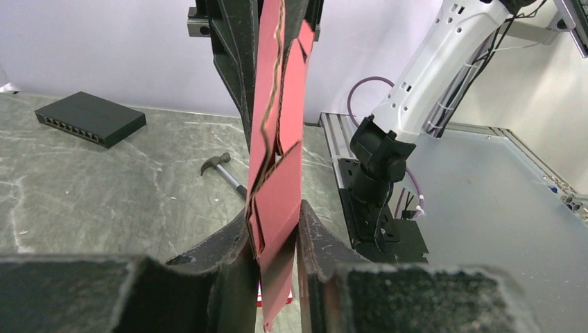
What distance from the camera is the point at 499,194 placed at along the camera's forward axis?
62.5 cm

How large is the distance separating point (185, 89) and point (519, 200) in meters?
0.770

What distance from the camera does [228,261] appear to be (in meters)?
0.073

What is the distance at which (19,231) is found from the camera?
0.389m

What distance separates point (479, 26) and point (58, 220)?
59.6 centimetres

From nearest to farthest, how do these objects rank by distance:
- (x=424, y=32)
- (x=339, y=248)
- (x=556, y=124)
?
1. (x=339, y=248)
2. (x=424, y=32)
3. (x=556, y=124)

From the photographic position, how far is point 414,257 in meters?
0.455

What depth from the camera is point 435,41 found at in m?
0.375

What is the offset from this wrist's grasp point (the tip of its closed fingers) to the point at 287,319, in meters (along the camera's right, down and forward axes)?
(-0.001, 0.165, 0.210)

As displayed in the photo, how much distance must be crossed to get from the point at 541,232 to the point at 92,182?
2.597 feet

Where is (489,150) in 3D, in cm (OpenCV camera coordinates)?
(50.4, -4.5, 76.3)

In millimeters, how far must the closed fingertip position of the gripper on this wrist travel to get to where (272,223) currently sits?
49

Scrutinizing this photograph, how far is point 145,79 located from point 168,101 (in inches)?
2.66

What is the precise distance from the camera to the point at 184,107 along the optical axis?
722 millimetres

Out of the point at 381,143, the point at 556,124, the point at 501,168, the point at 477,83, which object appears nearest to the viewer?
the point at 381,143

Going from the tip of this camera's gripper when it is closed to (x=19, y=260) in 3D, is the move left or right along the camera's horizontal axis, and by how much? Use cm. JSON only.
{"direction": "left", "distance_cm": 2.5}

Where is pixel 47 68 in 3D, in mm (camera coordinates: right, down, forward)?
(-536, -218, 645)

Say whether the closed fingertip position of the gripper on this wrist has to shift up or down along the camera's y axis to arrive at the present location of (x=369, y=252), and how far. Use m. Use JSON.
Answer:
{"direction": "down", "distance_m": 0.109}

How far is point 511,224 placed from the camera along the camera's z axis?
21.89 inches

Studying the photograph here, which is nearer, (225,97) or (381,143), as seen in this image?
(381,143)

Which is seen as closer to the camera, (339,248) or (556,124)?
(339,248)

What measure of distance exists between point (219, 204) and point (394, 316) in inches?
18.52

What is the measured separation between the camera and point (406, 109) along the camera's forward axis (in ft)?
1.345

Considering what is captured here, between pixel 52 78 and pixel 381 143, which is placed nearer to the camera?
pixel 381 143

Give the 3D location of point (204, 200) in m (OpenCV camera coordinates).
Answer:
(-0.143, 0.051, 0.482)

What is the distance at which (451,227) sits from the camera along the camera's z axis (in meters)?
0.523

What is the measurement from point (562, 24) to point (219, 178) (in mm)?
797
